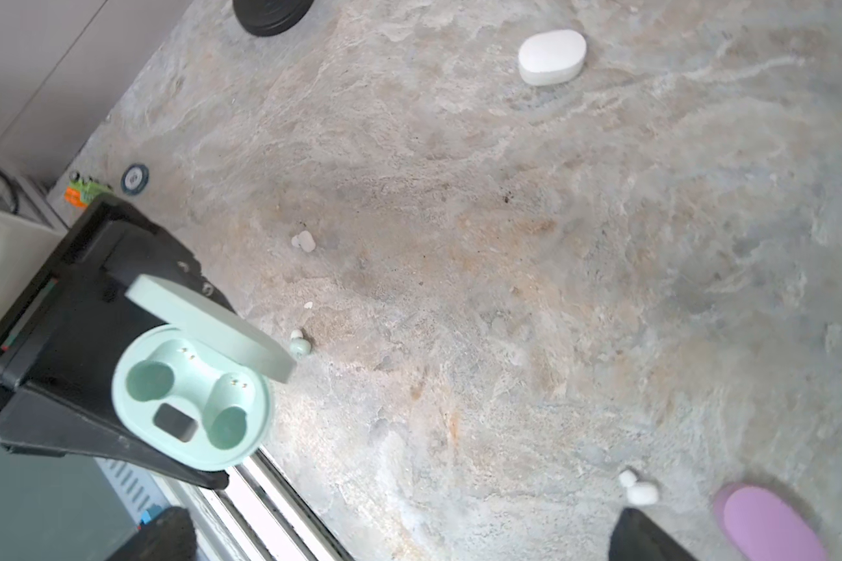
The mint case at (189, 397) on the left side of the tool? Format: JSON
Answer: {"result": true}
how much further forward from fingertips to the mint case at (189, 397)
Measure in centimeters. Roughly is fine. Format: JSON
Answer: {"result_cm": 7}
